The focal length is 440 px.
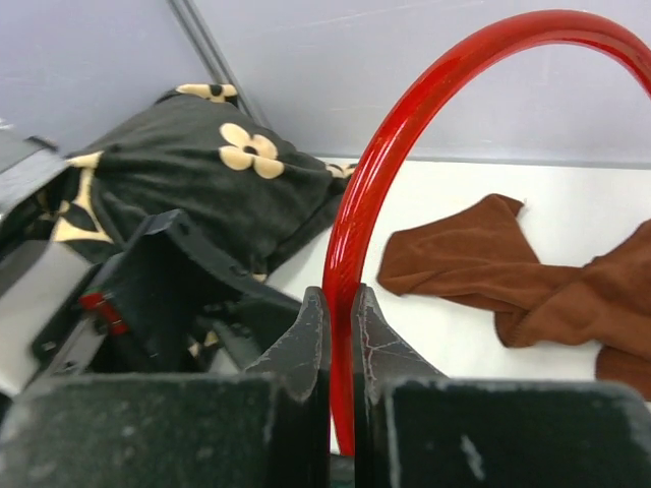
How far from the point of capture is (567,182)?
579 millimetres

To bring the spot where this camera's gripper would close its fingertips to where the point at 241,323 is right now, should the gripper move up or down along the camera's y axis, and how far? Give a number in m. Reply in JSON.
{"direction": "down", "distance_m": 0.021}

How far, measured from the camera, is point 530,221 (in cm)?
55.9

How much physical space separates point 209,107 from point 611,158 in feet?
1.90

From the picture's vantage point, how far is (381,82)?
27.21 inches

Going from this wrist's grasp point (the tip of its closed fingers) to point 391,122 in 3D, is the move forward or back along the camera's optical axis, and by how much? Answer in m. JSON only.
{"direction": "back", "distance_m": 0.021}

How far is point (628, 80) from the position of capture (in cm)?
50.9

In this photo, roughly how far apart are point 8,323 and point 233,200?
44.3 cm

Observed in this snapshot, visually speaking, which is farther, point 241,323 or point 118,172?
point 118,172

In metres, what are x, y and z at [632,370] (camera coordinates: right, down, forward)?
(0.283, 0.117, 0.387)

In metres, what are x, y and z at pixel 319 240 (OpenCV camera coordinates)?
(-0.008, -0.006, 0.688)

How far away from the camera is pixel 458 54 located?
12.4 cm

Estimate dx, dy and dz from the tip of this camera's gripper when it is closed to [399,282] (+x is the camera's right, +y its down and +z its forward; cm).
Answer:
(8.7, 3.1, 40.3)

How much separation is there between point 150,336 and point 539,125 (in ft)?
1.99

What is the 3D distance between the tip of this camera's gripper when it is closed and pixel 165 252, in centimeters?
9.2

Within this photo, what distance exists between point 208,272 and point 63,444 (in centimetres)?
17.2

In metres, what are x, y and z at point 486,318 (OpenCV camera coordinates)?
(0.183, 0.085, 0.489)

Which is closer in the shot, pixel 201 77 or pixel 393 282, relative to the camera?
pixel 393 282

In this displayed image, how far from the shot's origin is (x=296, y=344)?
0.09m

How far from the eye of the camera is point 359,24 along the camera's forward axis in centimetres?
63.6

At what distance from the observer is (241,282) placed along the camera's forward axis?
21.0 centimetres

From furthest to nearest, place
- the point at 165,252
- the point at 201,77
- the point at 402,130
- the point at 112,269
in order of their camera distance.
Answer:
the point at 201,77 > the point at 165,252 > the point at 112,269 > the point at 402,130

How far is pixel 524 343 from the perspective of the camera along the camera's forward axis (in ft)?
1.45

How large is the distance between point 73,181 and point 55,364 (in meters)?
0.45

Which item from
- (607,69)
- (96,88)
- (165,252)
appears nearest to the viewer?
(165,252)

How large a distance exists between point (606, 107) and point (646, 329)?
305 millimetres
